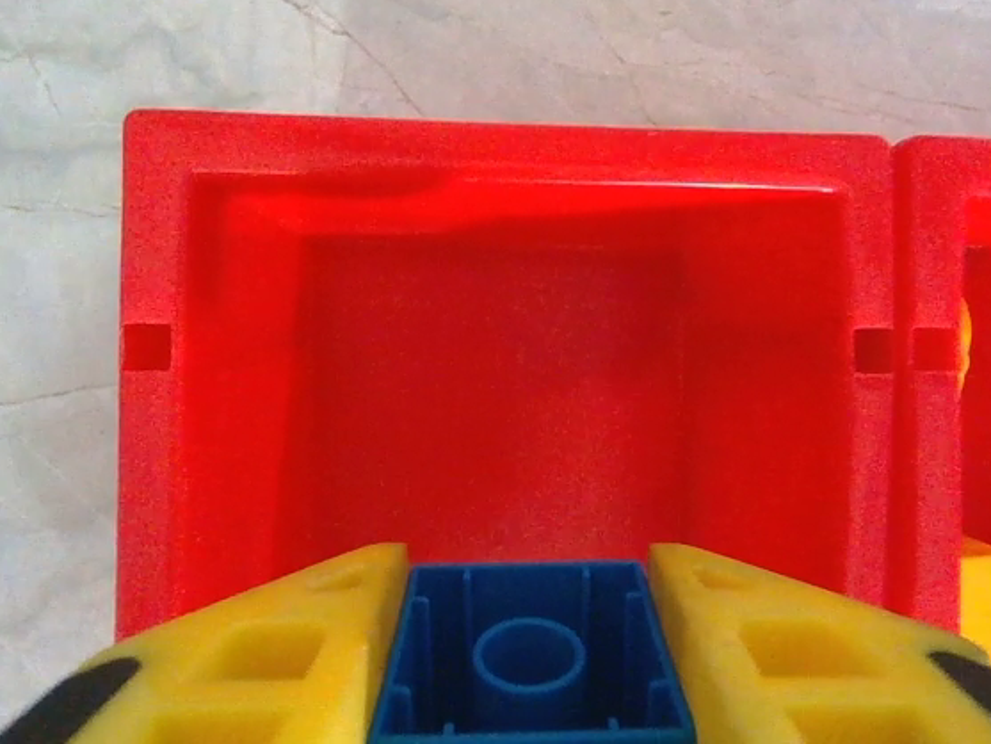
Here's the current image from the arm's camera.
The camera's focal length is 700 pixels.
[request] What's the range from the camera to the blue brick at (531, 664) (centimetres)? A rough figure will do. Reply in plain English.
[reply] Around 9 centimetres.
